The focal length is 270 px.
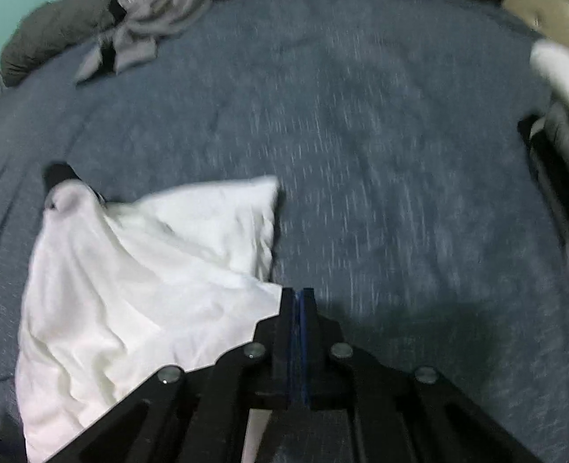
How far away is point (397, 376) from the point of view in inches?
2.51

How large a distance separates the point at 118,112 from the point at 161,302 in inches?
10.61

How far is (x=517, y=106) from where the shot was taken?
0.662 feet

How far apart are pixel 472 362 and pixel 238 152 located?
0.21 meters

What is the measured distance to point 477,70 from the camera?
23.8 cm

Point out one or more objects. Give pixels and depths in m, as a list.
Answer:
- garment (141, 269): 0.140 m

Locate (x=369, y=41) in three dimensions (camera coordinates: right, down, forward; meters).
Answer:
(0.108, -0.247, 0.283)

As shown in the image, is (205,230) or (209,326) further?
(205,230)

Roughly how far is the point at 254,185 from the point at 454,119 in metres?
0.19

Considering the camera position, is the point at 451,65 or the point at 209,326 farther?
the point at 451,65

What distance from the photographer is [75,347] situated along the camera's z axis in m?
0.11

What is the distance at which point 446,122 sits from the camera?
20.0cm

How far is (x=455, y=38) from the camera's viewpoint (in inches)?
11.02

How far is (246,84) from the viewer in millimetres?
256

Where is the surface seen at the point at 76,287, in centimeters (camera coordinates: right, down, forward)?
(-12.3, 3.3, 12.5)

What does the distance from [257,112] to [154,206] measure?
0.410 ft

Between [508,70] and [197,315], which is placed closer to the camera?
[197,315]

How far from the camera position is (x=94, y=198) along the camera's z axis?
153mm
